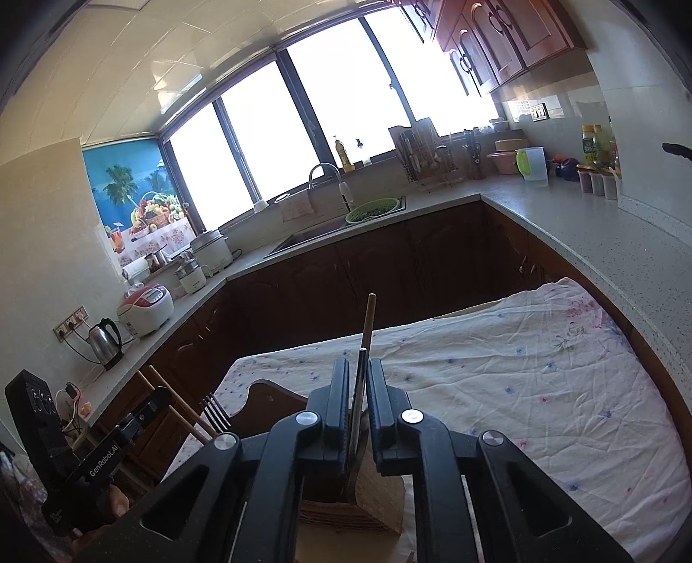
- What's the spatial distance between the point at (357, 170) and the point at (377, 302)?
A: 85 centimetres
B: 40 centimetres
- A
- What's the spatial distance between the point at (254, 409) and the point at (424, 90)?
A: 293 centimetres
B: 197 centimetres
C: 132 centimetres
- B
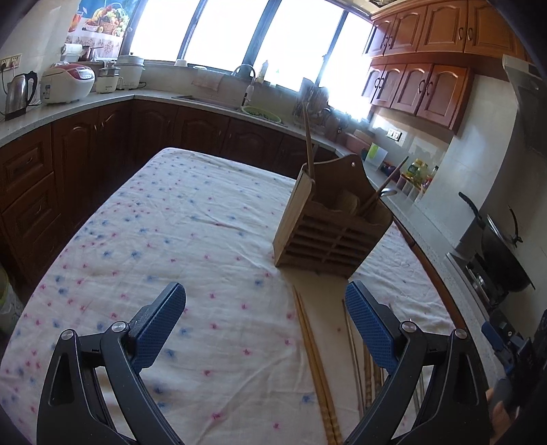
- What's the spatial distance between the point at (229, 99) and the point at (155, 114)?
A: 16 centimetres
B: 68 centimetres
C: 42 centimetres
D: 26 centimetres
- B
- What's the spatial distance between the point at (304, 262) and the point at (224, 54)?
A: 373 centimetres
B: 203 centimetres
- B
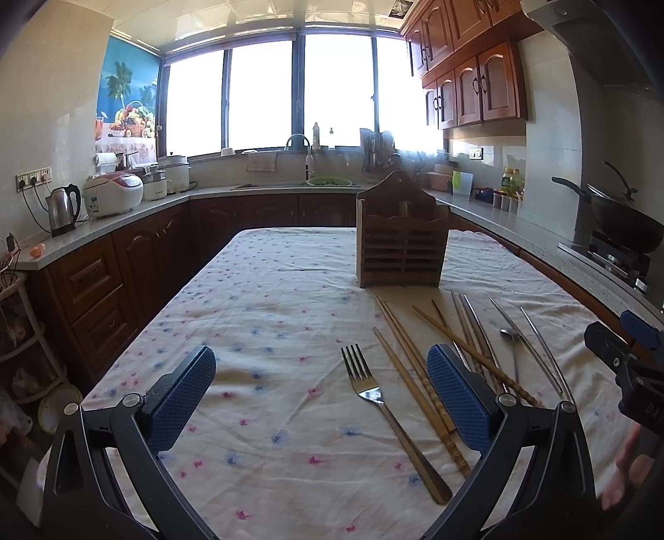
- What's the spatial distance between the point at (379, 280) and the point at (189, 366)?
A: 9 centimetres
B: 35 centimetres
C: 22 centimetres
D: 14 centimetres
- B
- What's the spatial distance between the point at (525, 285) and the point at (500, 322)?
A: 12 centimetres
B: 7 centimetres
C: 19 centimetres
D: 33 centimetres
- C
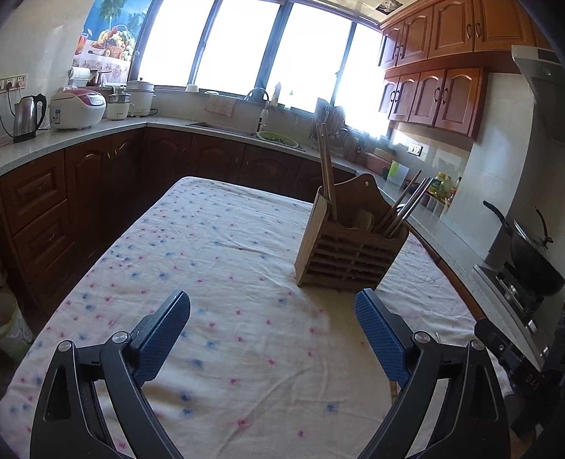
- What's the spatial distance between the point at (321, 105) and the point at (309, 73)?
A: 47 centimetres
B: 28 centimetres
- A
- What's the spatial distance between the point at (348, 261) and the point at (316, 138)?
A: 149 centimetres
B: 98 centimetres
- A
